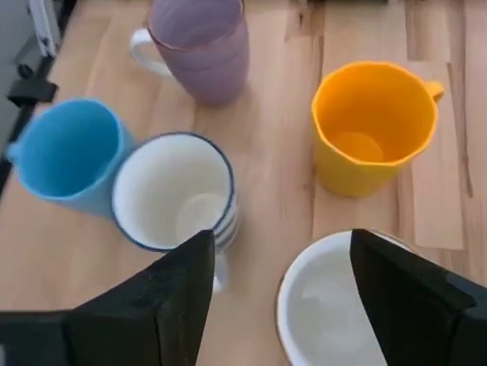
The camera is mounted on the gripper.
If y counts upward from the bottom of the image, does min(y of the white-inside mug at (x=172, y=197), y of the ribbed purple mug at (x=198, y=32)) equal the y of the white-inside mug at (x=172, y=197)?
=> Yes
If the orange-yellow mug at (x=373, y=105) is struck on the side facing away from the white-inside mug at (x=172, y=197), which way does it get knocked from the camera's view, left or right?
=> Left
If the photo were cut vertically halfway between the orange-yellow mug at (x=373, y=105) and the white-inside mug at (x=172, y=197), would the orange-yellow mug at (x=373, y=105) be on the right or left piece?
=> Right
